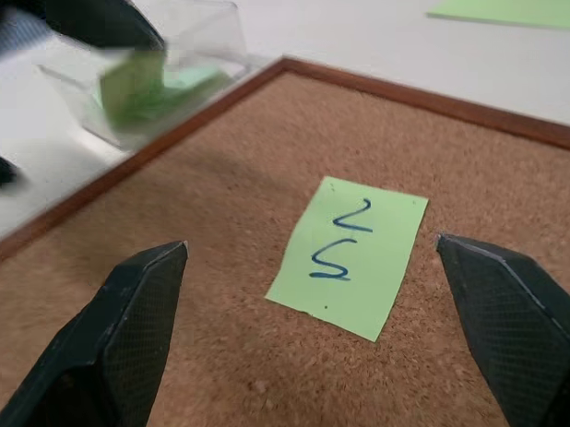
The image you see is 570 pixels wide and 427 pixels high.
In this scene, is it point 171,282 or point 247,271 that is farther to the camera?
point 247,271

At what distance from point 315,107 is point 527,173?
0.130m

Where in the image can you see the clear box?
(208, 32)

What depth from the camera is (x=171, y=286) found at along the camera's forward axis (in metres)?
0.084

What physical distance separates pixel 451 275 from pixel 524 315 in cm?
2.7

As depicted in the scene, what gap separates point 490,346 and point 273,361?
0.077m

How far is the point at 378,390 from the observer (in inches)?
4.73

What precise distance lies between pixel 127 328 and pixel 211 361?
8.0 centimetres

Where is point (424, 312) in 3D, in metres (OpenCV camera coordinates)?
(0.052, 0.037, 0.135)

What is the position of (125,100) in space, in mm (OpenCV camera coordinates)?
(-120, -85, 270)

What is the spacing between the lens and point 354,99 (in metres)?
0.244

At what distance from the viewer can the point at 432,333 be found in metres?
0.130

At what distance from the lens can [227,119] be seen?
0.255 meters

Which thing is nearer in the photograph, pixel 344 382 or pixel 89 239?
pixel 344 382

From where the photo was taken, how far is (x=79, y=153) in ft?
0.907

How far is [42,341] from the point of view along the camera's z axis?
0.509 ft

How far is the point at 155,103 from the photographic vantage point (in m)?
0.295

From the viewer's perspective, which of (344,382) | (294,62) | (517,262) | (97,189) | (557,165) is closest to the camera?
(517,262)
